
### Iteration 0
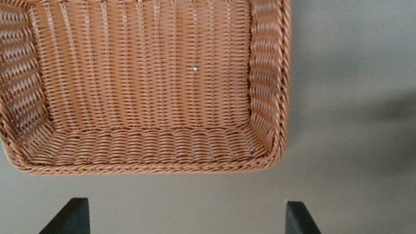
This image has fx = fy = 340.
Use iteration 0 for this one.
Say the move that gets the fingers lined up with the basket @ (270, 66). 83mm to the right; 72mm up

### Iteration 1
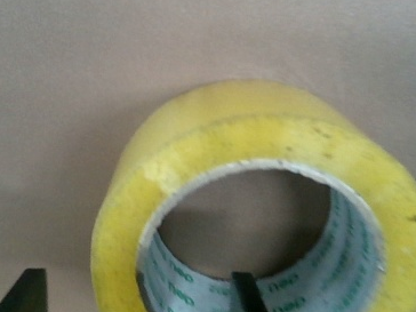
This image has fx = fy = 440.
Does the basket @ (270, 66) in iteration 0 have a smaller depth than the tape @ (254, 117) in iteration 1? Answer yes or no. No
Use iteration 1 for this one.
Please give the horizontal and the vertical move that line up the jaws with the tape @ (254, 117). 35mm to the right; 72mm up
